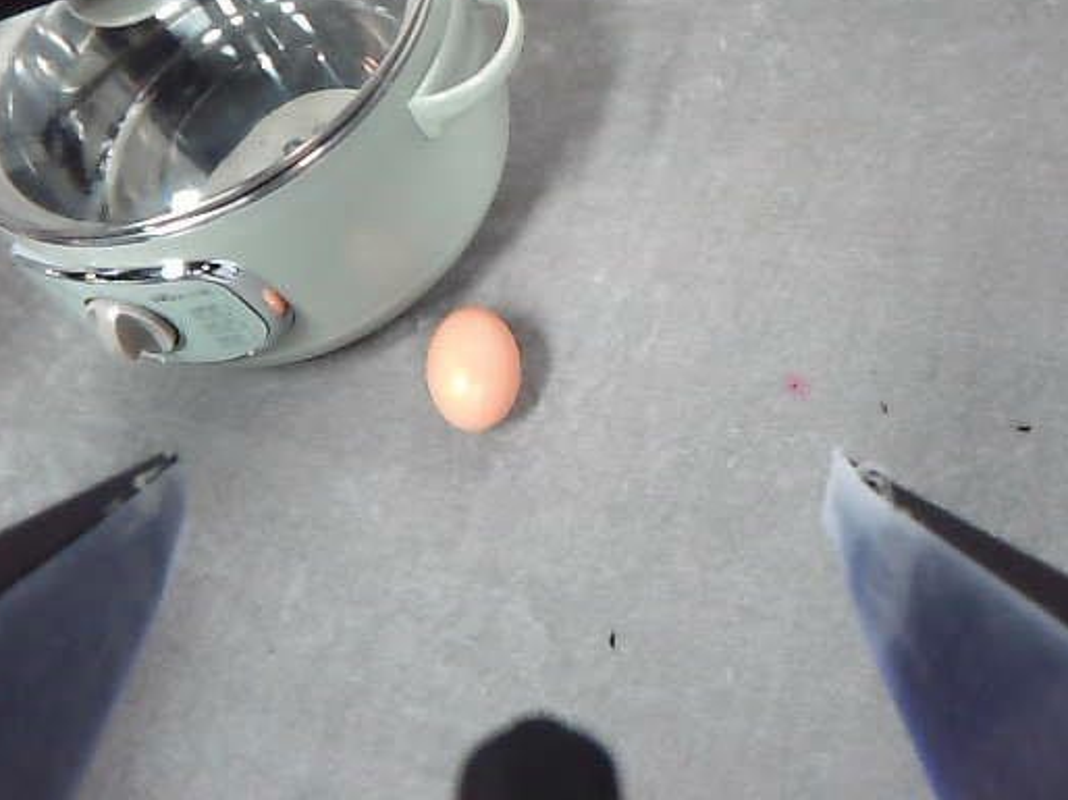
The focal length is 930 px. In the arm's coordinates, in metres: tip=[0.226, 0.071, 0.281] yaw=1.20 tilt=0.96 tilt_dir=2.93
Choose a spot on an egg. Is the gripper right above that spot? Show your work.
Egg: pixel (472, 370)
Where the gripper would land: (677, 740)
Gap right in the image ≈ -0.073 m
Gap up in the image ≈ 0.142 m
Image right, in the arm's axes = (cos(yaw), sin(yaw)) = (cos(1.20), sin(1.20)) = (0.362, 0.932)
Image up, in the arm's axes = (-sin(yaw), cos(yaw)) = (-0.932, 0.362)
Move = gap right × image right + gap up × image up = -0.073 × (0.362, 0.932) + 0.142 × (-0.932, 0.362) = (-0.159, -0.017) m
Goal = tip + move = (0.226, 0.071) + (-0.159, -0.017) = (0.067, 0.054) m
Length of the move = √((-0.159)² + (-0.017)²) = 0.160 m
Lined up (within 0.02 m)? 0.160 ≥ 0.02, so no
